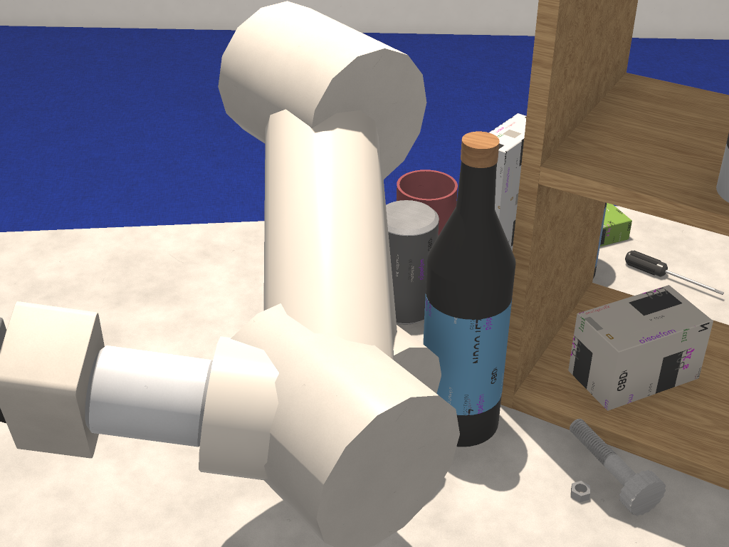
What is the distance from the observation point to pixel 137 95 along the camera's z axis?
3.284 metres

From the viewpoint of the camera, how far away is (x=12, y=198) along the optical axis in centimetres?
275.8

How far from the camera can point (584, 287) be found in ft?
3.677

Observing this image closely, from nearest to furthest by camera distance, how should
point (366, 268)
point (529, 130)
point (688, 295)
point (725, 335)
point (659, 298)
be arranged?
point (366, 268) < point (529, 130) < point (659, 298) < point (725, 335) < point (688, 295)

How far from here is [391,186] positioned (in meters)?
2.819

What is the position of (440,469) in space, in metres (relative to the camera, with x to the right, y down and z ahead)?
(0.044, 0.113, 0.590)

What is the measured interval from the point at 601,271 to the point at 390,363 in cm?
67.6

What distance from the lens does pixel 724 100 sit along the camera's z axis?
950mm

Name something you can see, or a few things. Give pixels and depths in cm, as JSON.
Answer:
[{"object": "screwdriver", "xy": [657, 268], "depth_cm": 117.5}, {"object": "box", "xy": [638, 346], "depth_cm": 94.0}]

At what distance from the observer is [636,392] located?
977mm

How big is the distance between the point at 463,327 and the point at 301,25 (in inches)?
12.10

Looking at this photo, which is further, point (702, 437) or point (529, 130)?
point (702, 437)

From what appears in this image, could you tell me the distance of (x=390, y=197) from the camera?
276.9 cm

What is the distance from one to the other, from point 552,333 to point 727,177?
11.98 inches

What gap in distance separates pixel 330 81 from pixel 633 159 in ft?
1.059

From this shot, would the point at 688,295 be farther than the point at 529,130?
Yes

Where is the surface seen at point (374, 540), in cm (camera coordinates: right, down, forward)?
(0.6, 15.1, 58.0)

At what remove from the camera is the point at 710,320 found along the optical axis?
3.182 feet
